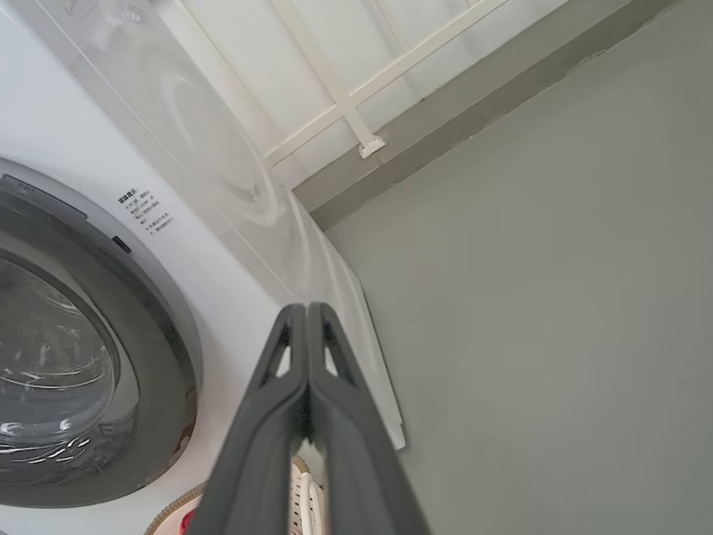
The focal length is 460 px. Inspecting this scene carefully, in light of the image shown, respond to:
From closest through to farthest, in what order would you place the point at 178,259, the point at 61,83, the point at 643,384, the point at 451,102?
the point at 61,83
the point at 178,259
the point at 643,384
the point at 451,102

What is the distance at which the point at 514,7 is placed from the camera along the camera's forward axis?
1366 millimetres

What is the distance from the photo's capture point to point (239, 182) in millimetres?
597

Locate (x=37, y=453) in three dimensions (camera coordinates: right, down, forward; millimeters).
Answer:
(-415, 243, 532)

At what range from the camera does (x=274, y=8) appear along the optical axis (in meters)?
1.276

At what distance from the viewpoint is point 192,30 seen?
1.250 meters

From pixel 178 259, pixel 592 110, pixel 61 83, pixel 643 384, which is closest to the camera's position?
pixel 61 83

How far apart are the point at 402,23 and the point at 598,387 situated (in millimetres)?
1120

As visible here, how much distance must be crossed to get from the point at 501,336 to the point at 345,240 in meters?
0.592

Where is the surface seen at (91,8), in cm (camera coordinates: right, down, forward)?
(-28.1, -27.6, 45.0)

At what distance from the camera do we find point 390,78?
1.292m

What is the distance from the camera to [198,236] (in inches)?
16.81

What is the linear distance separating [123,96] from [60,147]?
0.263 feet

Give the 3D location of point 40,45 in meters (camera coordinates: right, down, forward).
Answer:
(-0.249, -0.176, 0.328)

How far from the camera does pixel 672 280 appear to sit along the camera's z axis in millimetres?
646

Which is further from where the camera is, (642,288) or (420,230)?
(420,230)

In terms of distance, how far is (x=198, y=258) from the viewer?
0.439 m

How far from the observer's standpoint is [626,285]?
0.677 meters

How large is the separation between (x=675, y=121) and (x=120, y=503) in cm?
110.9

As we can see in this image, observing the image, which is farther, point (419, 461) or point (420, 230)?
point (420, 230)

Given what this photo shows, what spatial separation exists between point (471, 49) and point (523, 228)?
768mm

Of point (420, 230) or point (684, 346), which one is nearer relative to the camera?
point (684, 346)

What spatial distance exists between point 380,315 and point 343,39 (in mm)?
886
